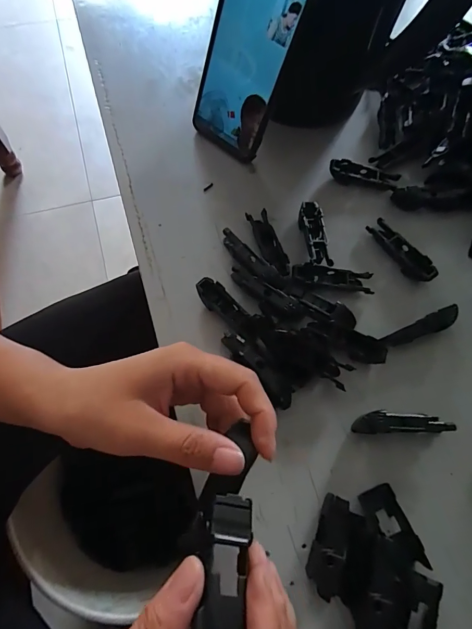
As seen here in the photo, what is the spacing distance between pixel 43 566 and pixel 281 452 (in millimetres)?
343

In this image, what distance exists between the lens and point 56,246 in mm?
899

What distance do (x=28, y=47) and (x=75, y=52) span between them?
15.0 centimetres

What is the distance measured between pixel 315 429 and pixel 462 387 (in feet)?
0.42

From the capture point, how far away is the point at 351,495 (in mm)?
280

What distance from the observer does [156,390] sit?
0.643ft

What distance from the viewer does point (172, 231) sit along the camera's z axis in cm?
34.1

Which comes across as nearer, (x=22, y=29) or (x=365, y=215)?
(x=365, y=215)

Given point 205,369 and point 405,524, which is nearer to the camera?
point 205,369

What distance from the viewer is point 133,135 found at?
37.0cm

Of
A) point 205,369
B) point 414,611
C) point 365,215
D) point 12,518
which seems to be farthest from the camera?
point 12,518

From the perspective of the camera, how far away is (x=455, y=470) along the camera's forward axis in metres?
0.29

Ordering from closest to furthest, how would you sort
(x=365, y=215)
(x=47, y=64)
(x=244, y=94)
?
(x=244, y=94) < (x=365, y=215) < (x=47, y=64)

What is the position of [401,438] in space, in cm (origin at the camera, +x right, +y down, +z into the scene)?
(12.8, 9.4, 29.8)

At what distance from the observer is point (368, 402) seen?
0.995 ft

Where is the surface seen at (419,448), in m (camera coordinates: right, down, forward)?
(0.141, 0.102, 0.297)

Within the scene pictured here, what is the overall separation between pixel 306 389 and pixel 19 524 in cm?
37.8

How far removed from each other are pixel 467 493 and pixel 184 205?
333 mm

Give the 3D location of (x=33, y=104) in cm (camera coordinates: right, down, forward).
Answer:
(-64.6, -67.5, 108.4)

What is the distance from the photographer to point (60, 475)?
0.47m

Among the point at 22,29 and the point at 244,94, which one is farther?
the point at 22,29

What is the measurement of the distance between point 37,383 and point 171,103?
332mm

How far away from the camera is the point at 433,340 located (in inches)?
12.51
